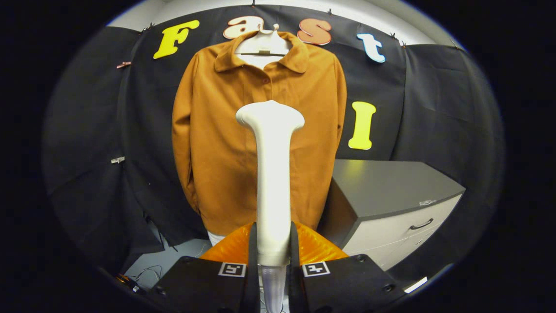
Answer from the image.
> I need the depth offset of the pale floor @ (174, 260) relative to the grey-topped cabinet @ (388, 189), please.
53.0cm
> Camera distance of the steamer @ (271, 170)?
13.0cm
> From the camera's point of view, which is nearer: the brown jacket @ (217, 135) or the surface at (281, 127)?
the surface at (281, 127)
